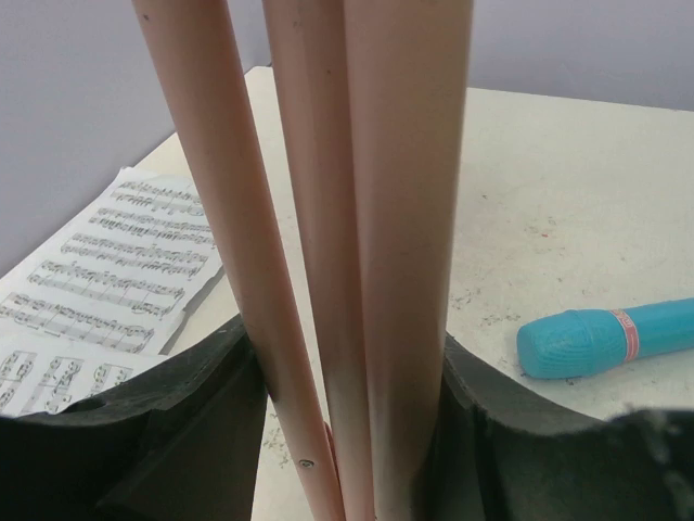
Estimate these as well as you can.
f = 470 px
Prompt: Looking at this photo, what's the depth of the teal microphone at (667, 326)? Round it.
Response: about 31 centimetres

Prompt: What's the depth to the spot at (476, 323)? Round it.
Response: about 37 centimetres

Prompt: Does the spot at (530, 75) appear closer to the camera than the spot at (539, 153) in this picture? (Y/N)
Response: N

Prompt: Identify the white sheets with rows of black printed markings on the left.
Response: Sheet music

Prompt: How far is the spot at (508, 219) from me, looking through this camera? Round it.
Response: about 45 centimetres

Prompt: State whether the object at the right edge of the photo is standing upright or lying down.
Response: It is lying down on its side.

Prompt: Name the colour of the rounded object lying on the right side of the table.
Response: Teal blue

